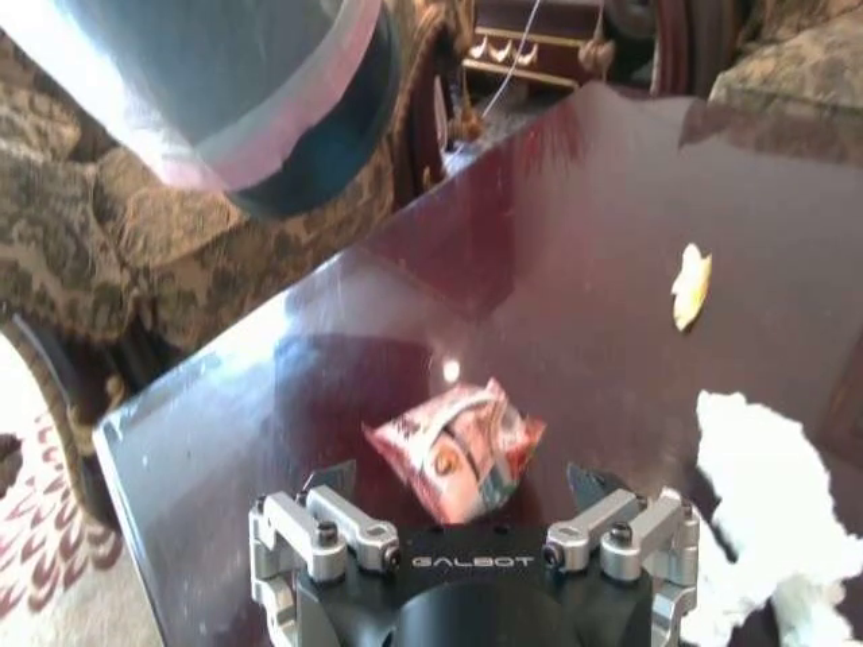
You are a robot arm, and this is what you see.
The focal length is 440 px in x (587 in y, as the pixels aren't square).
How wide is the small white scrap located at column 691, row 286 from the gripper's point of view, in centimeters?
2.9 cm
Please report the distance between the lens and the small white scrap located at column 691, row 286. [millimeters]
393 mm
